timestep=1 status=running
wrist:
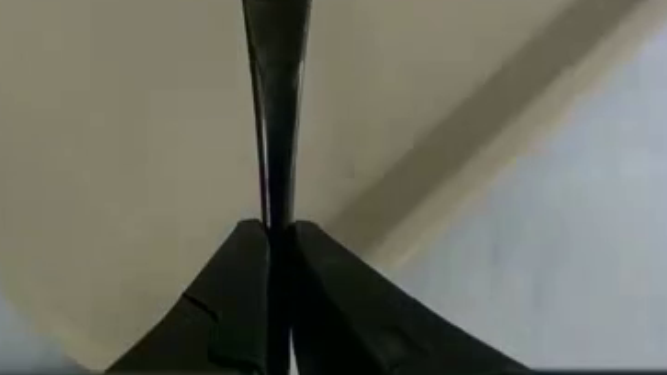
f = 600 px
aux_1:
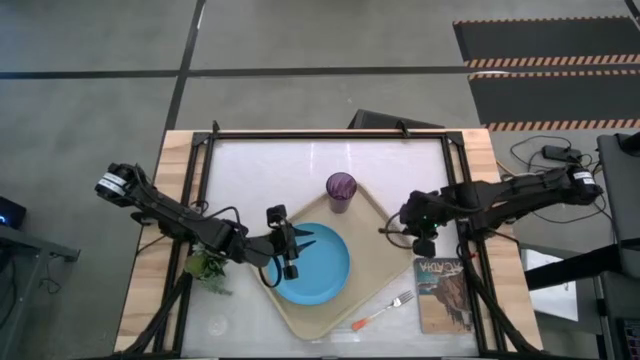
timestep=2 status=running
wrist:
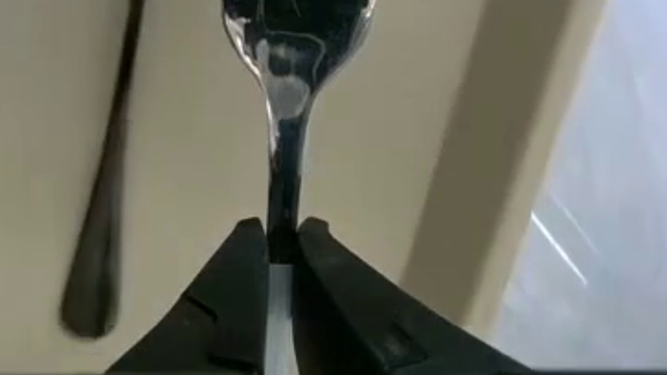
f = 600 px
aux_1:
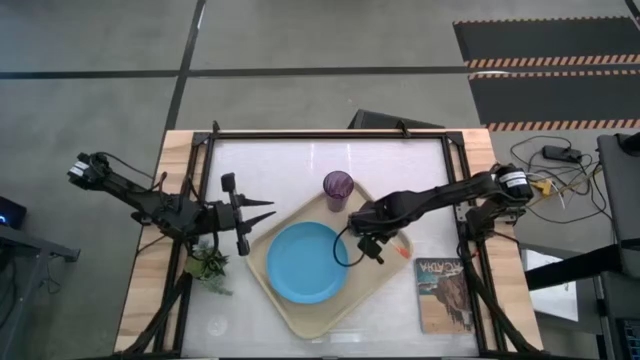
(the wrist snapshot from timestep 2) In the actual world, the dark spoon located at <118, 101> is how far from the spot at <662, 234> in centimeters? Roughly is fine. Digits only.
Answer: 20
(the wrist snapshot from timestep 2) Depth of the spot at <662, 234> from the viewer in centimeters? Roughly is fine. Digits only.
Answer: 24
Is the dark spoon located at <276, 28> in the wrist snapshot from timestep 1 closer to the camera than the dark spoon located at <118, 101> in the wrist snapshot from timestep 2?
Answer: Yep
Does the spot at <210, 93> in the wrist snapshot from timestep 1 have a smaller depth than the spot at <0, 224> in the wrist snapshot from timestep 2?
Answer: Nope
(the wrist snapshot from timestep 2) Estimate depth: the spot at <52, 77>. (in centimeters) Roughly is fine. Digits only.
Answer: 17
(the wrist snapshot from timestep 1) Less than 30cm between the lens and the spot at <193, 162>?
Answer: Yep
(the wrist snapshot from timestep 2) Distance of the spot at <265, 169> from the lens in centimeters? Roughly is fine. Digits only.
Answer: 19
